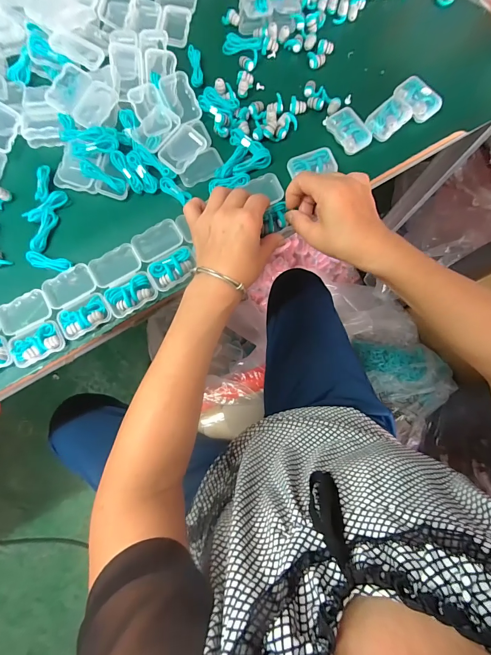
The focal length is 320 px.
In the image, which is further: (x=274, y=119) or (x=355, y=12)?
(x=355, y=12)

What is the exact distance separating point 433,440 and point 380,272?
0.805m

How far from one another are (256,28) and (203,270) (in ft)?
1.232

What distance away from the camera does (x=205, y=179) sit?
385 millimetres

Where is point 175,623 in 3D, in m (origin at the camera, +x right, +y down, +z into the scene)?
(-0.042, 0.178, 0.190)

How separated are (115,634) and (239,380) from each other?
0.420 meters

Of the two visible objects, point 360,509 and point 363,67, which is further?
point 363,67

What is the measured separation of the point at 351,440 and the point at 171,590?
0.802 feet

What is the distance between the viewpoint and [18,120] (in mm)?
388

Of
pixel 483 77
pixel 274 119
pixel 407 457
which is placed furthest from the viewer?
pixel 483 77

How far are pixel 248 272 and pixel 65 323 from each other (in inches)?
8.26

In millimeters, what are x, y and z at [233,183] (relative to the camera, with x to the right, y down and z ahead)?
(-14, -173, 379)

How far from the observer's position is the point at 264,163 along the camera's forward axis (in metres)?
0.388

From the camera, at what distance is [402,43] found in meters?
0.435

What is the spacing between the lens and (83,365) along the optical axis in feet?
3.591

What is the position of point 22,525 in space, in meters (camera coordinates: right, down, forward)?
(-0.715, 0.635, 1.011)

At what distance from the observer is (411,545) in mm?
211

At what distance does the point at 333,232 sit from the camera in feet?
1.018

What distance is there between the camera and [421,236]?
88.9 centimetres

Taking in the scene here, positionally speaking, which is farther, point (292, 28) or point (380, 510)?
point (292, 28)

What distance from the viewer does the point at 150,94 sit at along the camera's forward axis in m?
0.394

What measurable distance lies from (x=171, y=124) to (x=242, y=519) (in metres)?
0.442

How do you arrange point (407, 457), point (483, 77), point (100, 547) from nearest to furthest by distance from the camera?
point (100, 547), point (407, 457), point (483, 77)
